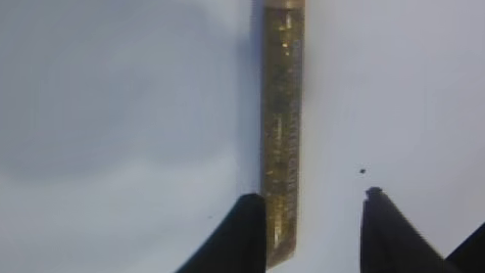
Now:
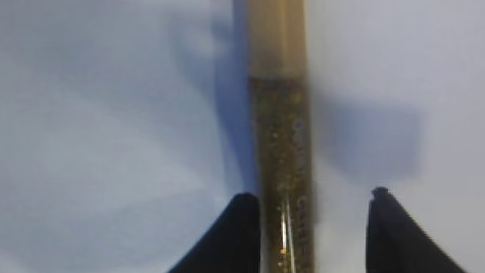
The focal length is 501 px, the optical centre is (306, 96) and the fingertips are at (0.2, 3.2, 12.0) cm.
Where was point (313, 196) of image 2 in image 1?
[302, 100]
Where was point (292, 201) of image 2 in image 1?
[287, 105]
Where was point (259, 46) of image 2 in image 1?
out of view
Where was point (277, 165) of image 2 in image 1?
[279, 73]
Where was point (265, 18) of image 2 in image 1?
out of view
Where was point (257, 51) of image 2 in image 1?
out of view
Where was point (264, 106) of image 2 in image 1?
[274, 27]
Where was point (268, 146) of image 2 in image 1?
[273, 58]
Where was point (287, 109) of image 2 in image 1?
[290, 31]
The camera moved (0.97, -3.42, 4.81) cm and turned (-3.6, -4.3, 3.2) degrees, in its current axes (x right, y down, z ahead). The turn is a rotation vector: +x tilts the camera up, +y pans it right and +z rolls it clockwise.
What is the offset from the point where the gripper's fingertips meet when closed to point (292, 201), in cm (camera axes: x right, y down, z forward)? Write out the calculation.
Match in image 1: (287, 105)
Lens distortion: small
With the camera's turn undone = (287, 105) rotated by (3.6, 4.3, -3.2) degrees = (324, 74)
Shift in y = 74 - 201 = -127 px
Pixels from centre = 74 - 96 = -22 px
Depth = (focal length · move down - pixels from centre · move ahead) / shift = (501 · (-3.42) - (-22) · 4.81) / (-127) = (-1713.42 - (-105.82)) / (-127) = -1607.6 / (-127) = 12.7 cm
Right of the camera = (x - centre x) · depth / focal length = (292 - 306) · 12.7 / 501 = -0.4 cm
Down from the camera = (y - centre y) · depth / focal length = (201 - 96) · 12.7 / 501 = 2.7 cm
From the fingertips = (right, down, depth) - fingertips = (-0.4, 2.7, 12.7) - (0.2, 3.2, 12.0) = (-0.6, -0.5, 0.7) cm
Would closing now pinch that exact spot? maybe
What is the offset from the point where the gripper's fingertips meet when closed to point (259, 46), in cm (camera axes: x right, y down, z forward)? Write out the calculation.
Match in image 1: out of view, so can't triangulate
Depth ≈ 11.0 cm
Right of the camera = (x - centre x) · depth / focal length = (259 - 306) · 11.0 / 501 = -1.0 cm
Down from the camera = (y - centre y) · depth / focal length = (46 - 96) · 11.0 / 501 = -1.1 cm
From the fingertips = (right, down, depth) - fingertips = (-1.0, -1.1, 11.0) - (0.2, 3.2, 12.0) = (-1.2, -4.3, -1.0) cm
Would closing now pinch that exact spot? no
